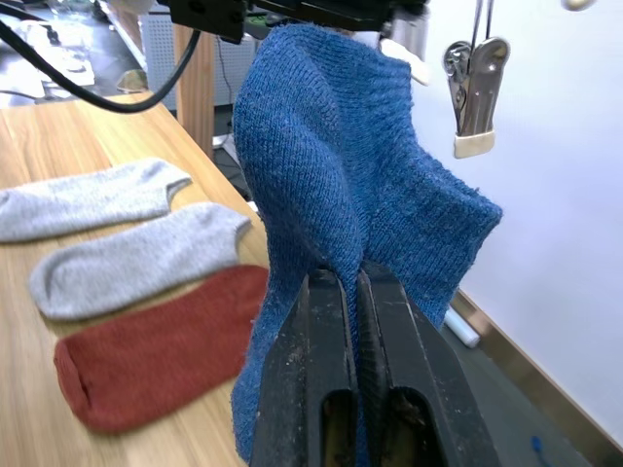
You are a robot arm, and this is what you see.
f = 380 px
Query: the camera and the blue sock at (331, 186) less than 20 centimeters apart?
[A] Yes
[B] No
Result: [A] Yes
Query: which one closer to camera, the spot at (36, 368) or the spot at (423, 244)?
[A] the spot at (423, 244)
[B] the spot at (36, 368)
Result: [A] the spot at (423, 244)
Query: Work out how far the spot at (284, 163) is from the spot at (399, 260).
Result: 4 centimeters
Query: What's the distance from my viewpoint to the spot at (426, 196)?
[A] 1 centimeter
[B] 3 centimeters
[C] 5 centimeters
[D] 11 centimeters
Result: [D] 11 centimeters
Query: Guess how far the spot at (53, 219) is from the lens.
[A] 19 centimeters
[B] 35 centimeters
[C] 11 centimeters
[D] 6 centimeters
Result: [B] 35 centimeters
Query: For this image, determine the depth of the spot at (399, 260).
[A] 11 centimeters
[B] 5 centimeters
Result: [A] 11 centimeters
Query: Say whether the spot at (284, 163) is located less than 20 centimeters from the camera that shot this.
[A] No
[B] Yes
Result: [B] Yes
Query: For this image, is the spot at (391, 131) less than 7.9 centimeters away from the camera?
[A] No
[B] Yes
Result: [A] No
